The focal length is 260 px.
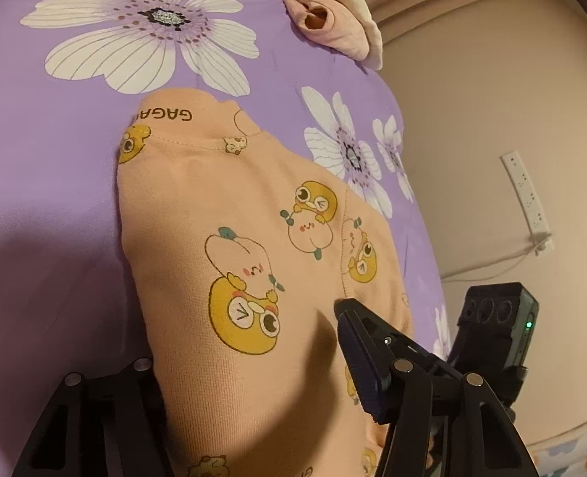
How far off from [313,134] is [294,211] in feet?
0.49

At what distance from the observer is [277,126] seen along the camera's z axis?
0.22 metres

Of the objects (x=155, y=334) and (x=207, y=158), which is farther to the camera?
(x=207, y=158)

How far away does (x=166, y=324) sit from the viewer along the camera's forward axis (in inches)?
2.90

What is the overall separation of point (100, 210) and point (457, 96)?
126.3cm

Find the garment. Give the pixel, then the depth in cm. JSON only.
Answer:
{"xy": [234, 221], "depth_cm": 11.0}

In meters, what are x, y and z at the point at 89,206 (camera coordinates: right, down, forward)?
(-0.080, -0.014, 0.078)

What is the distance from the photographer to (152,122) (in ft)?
0.32

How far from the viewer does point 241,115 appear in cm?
13.6

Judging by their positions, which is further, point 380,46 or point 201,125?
point 380,46

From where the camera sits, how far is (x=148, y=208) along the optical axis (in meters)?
0.09

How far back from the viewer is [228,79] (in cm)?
18.6

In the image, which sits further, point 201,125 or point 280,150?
point 280,150

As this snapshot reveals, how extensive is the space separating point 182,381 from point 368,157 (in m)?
0.42

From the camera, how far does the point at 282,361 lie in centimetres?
9.3

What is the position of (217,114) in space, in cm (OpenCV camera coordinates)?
(-3.9, -6.7, 12.3)

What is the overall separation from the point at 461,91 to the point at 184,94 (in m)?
1.22

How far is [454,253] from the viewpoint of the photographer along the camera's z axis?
851 mm
